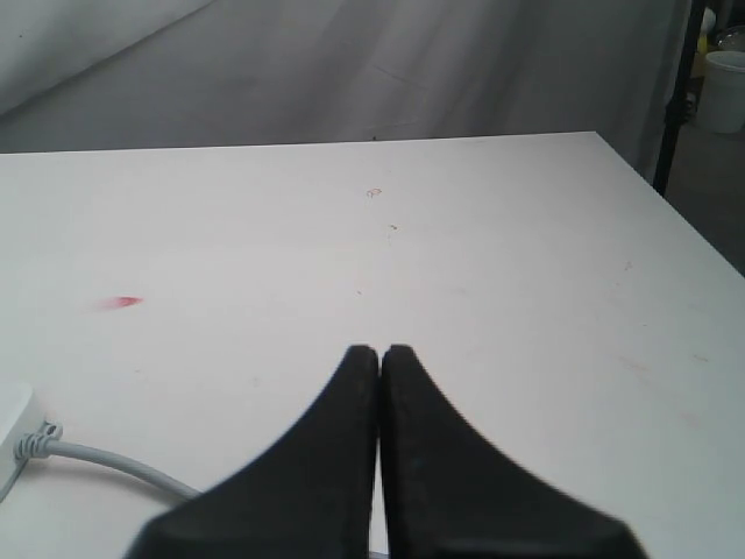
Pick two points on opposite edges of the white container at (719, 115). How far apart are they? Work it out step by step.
True span ≈ 36.9 cm
Edges: (720, 51), (720, 132)
Span in pixels = 132 - 51 = 81 px
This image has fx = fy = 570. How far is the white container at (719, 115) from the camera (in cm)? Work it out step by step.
Depth = focal length × true span / span in pixels = 570 × 36.9 / 81 = 259.7 cm
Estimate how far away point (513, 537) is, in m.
0.05
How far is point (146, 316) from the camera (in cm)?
41.4
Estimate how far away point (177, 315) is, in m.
0.41
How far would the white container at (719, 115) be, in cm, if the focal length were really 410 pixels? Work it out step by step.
Depth = focal length × true span / span in pixels = 410 × 36.9 / 81 = 186.8 cm
